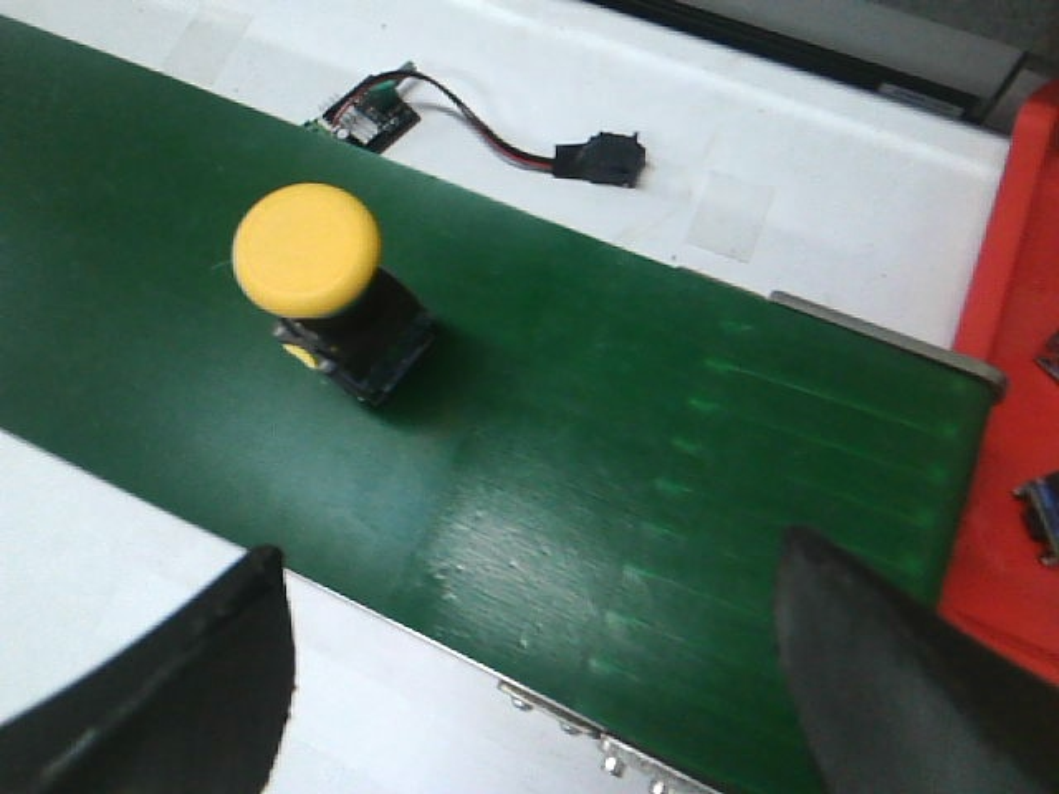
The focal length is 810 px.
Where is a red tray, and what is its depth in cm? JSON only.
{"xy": [1001, 596], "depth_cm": 30.2}
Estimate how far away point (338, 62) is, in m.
0.41
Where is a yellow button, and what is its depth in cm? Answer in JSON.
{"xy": [306, 248], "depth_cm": 19.9}
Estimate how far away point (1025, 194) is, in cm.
33.3
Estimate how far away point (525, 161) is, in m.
0.38
